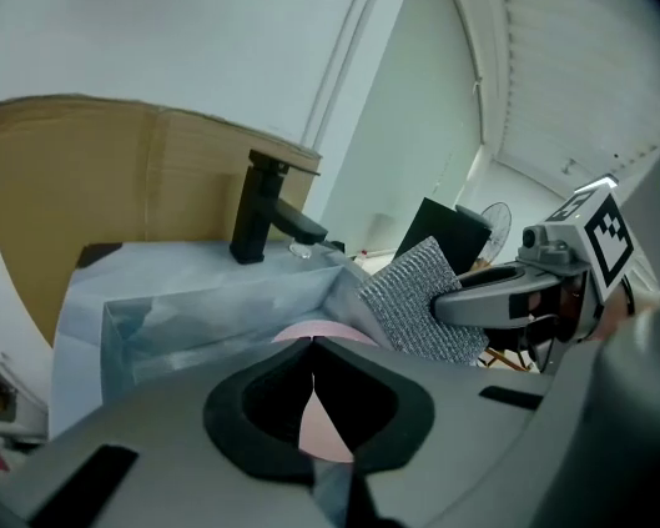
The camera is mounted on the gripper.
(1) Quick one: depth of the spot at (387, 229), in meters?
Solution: 1.38
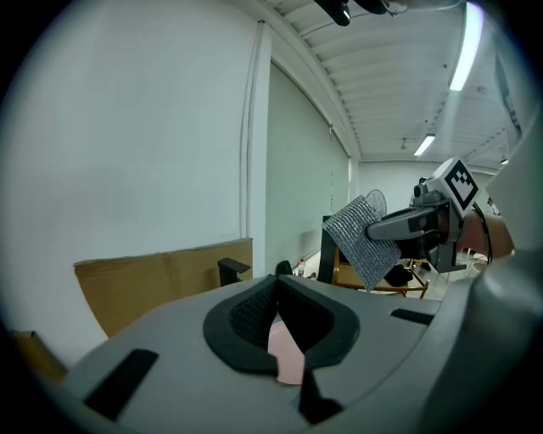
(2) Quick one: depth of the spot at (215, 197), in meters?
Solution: 0.42
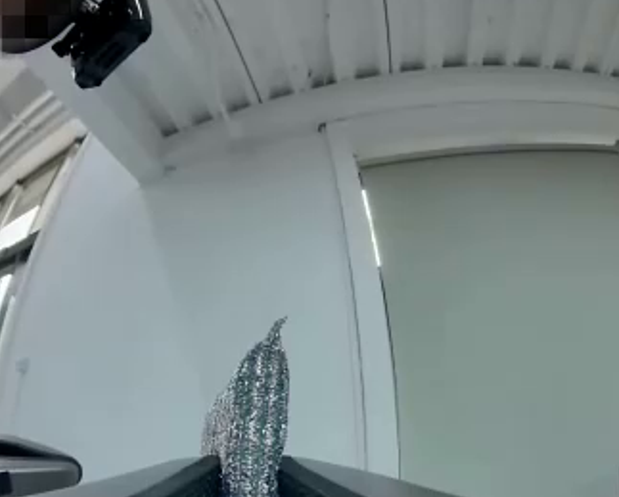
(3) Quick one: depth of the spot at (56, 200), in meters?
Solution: 1.93
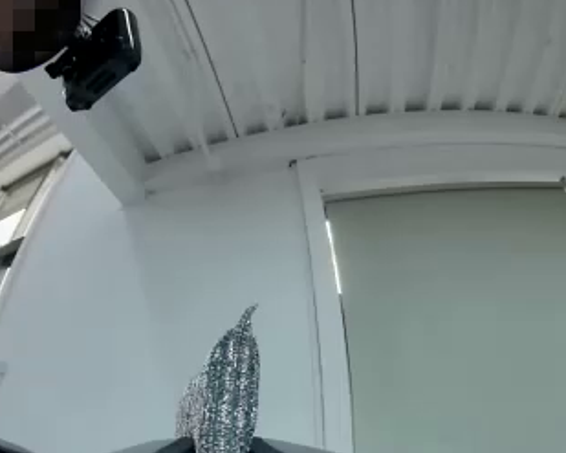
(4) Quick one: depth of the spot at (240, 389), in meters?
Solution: 0.08
